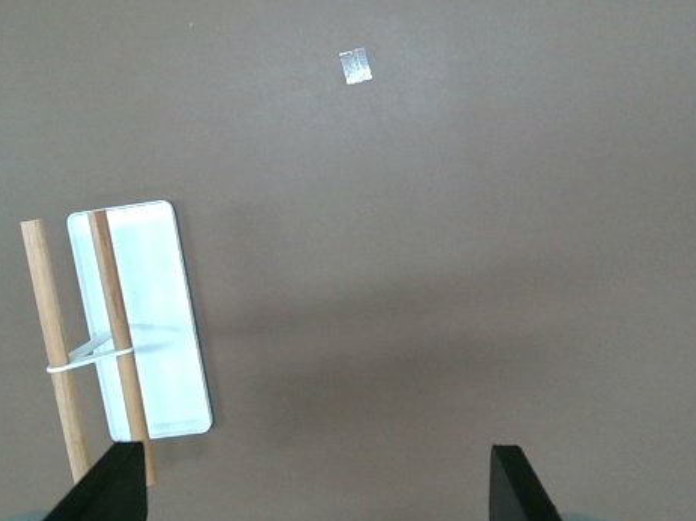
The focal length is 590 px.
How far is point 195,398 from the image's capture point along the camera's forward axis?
0.598m

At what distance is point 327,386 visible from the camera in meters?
0.596

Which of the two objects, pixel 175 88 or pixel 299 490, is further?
pixel 299 490

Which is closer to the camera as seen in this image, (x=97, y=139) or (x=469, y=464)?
(x=97, y=139)

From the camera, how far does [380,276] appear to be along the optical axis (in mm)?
575

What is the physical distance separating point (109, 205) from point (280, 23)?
243 mm

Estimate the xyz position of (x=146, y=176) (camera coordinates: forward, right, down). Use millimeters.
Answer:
(567, -196, -82)

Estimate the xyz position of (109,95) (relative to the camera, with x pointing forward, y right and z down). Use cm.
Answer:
(55.6, -22.9, -15.9)

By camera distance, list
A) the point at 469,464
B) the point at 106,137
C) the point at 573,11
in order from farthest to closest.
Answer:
the point at 469,464, the point at 106,137, the point at 573,11

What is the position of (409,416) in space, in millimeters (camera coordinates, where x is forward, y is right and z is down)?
(598, 62, 158)

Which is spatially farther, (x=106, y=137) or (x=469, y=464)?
(x=469, y=464)

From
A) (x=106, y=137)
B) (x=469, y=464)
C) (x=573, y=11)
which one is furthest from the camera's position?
(x=469, y=464)

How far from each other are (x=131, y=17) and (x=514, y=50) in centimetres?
36.2

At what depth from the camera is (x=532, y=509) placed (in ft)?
0.390

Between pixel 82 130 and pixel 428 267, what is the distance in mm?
362

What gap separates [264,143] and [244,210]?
67 millimetres

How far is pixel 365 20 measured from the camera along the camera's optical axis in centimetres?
53.5

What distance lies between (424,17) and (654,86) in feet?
0.743

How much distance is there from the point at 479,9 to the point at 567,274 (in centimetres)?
26.6

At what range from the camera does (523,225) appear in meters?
0.561

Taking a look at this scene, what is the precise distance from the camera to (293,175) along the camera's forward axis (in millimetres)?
562

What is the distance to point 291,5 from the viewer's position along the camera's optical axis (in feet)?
1.756

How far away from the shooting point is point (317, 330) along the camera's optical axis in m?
0.587
